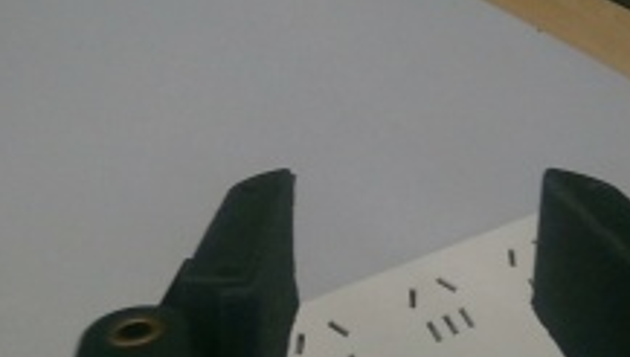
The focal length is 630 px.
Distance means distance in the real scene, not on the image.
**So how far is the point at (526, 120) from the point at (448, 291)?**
Around 142mm

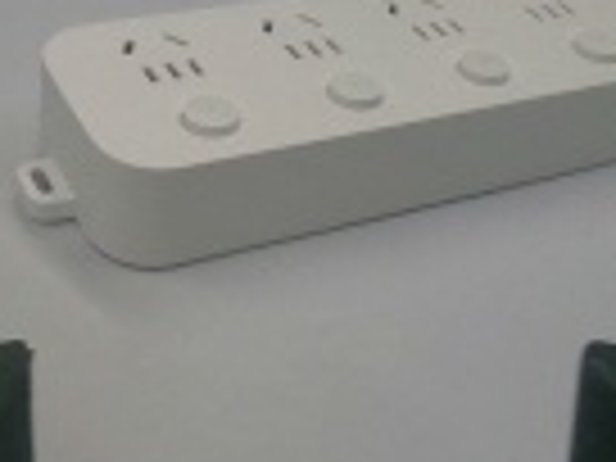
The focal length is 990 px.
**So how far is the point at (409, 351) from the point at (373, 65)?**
Around 82mm

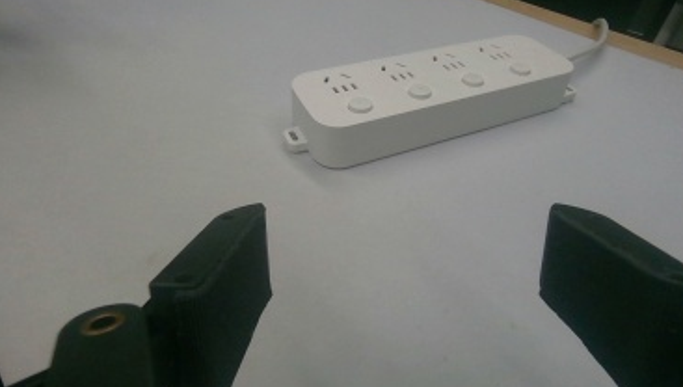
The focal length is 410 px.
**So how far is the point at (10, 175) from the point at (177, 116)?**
Around 100mm

